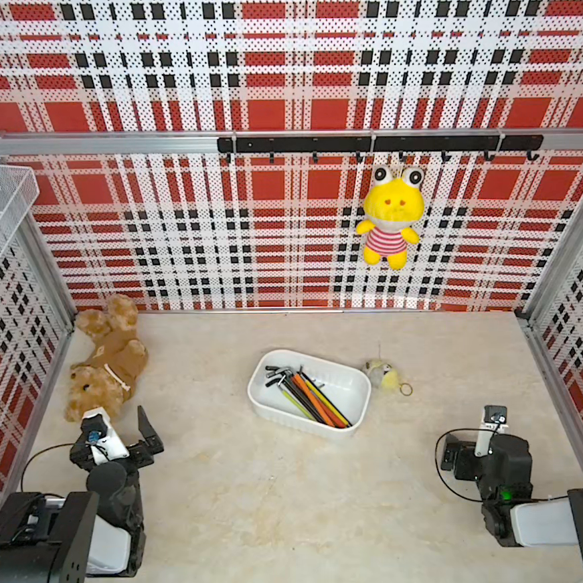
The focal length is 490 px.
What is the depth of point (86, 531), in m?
0.512
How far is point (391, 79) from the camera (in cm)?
84.9
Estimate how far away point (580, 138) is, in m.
0.903
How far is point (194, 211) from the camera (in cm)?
106.6
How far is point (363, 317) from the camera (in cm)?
127.1
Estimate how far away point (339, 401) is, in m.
1.071
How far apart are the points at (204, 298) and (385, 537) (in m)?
0.736
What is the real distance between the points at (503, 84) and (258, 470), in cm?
83.1
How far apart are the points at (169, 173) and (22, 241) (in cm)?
36.0
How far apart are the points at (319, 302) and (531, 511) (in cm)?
75.9
